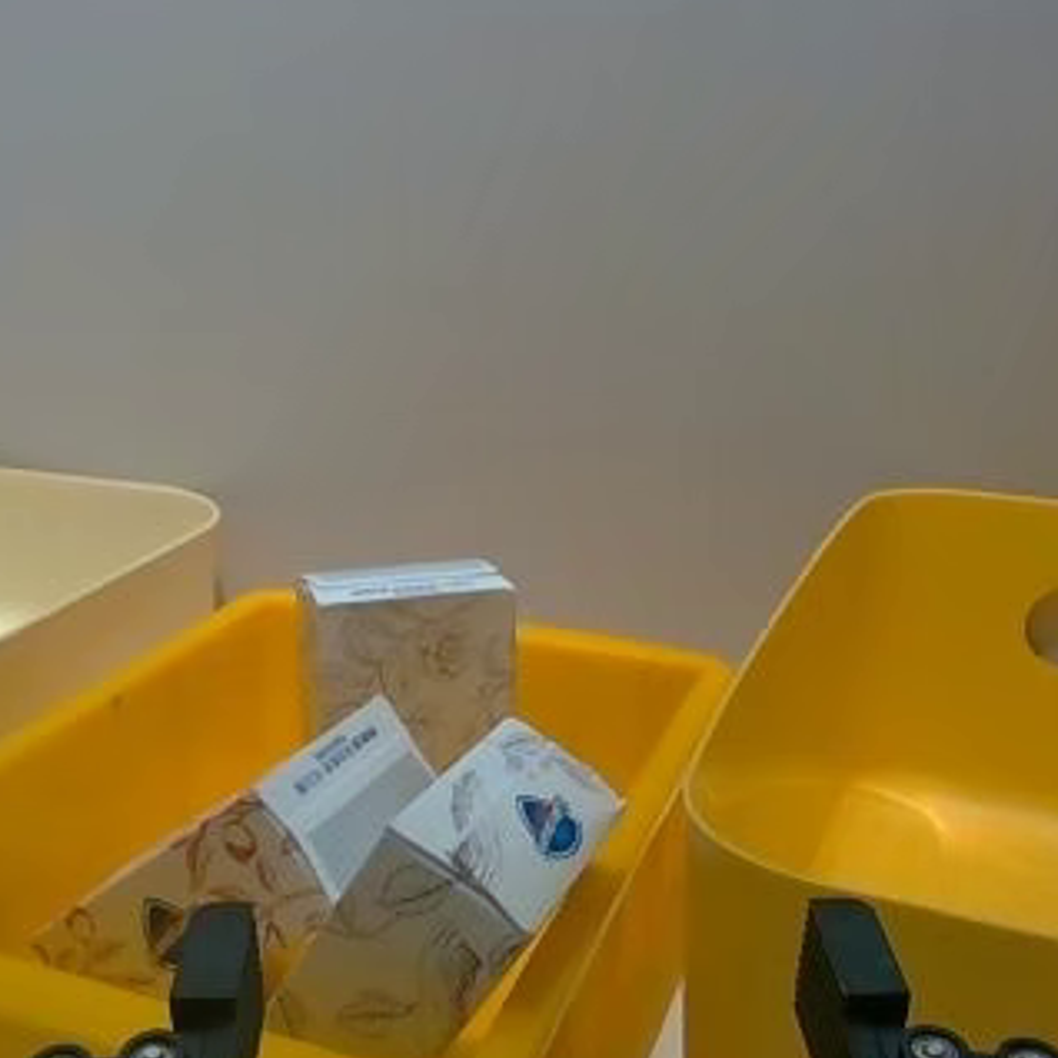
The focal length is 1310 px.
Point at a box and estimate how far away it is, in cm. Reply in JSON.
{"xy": [467, 873], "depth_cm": 24.7}
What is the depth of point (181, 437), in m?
0.571
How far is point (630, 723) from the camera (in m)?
0.434
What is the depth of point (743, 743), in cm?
29.7
